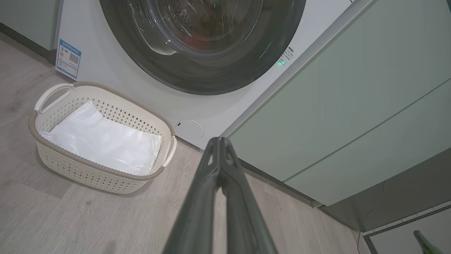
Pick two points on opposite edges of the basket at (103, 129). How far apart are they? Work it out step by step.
Actual size ≈ 25.7 cm
Edges: (79, 182), (121, 93)
Size in pixels = √((121 − 79)² + (182 − 93)²) = 98 px
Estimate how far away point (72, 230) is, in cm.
36.3
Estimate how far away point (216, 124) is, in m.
0.658
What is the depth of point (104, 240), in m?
0.387
